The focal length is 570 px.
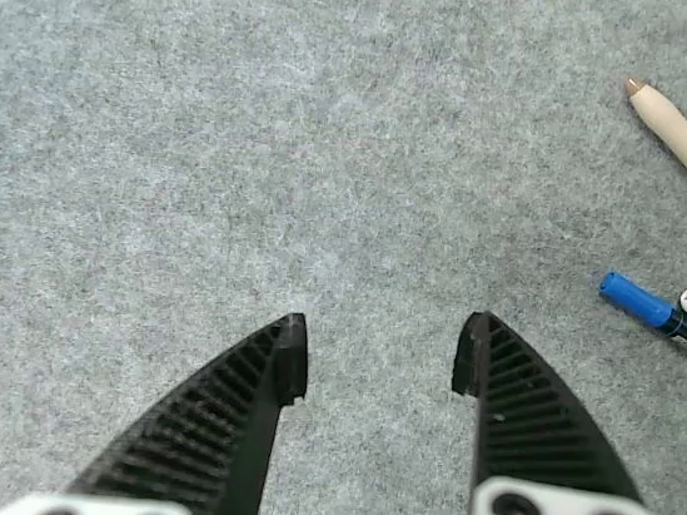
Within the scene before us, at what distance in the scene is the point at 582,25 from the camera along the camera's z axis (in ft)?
0.71

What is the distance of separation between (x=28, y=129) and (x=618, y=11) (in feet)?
0.77

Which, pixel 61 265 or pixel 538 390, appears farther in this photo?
pixel 61 265

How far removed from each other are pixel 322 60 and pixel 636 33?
0.12m

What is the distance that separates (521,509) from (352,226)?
15.8 centimetres

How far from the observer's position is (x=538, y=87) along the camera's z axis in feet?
0.72

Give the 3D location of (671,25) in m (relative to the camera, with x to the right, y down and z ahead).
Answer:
(0.124, -0.088, 0.217)

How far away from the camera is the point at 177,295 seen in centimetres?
22.9

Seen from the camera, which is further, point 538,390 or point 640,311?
point 640,311

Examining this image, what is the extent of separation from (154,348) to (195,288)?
0.098 ft

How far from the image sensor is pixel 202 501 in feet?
0.26

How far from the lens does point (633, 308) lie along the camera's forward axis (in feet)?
0.71

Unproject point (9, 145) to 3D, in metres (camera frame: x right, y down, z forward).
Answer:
(-0.135, -0.045, 0.228)

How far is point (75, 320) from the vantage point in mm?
231

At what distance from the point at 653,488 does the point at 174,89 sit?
0.24 m

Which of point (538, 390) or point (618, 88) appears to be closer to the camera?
point (538, 390)

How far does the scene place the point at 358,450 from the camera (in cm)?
23.0

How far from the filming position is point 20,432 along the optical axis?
0.23 metres

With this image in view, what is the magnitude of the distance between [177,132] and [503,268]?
14.0cm

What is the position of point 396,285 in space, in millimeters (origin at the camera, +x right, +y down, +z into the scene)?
(21, 11, 226)

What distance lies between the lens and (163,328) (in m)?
0.23
